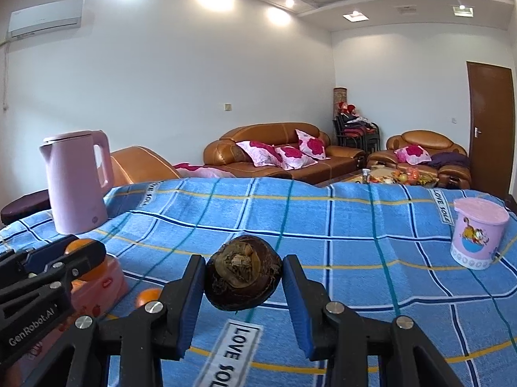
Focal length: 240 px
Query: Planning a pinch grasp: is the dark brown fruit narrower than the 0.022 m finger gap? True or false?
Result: False.
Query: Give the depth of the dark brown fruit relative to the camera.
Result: 0.108 m.
